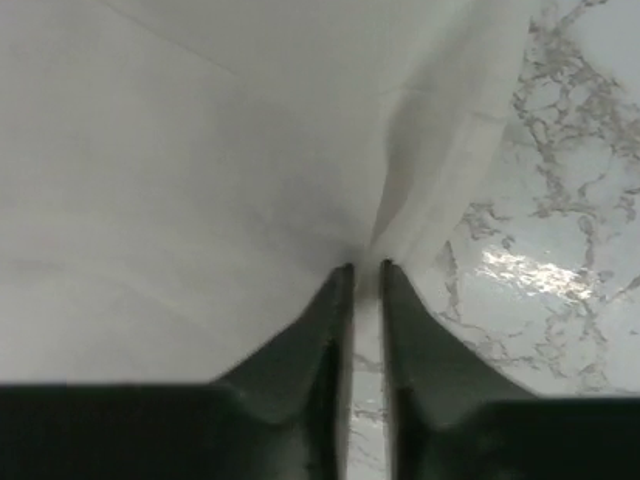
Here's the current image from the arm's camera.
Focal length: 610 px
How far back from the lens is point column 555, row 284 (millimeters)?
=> around 164mm
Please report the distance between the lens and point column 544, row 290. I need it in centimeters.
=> around 16.5cm
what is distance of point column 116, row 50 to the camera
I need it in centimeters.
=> around 15.4cm
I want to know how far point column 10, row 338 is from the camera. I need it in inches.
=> around 7.5in
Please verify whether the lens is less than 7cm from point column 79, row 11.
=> no
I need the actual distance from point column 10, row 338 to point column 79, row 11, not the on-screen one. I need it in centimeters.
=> around 10.0cm
